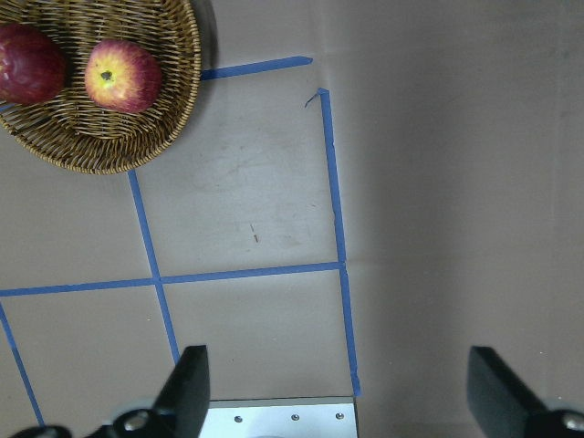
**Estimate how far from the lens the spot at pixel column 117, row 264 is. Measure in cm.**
The spot at pixel column 117, row 264 sits about 54.6 centimeters away.

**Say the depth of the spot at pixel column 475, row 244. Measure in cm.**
Close to 49.1 centimeters.

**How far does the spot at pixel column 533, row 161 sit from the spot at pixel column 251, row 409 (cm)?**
I get 47.4 centimeters.

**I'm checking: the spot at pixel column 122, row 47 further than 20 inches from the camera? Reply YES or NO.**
NO

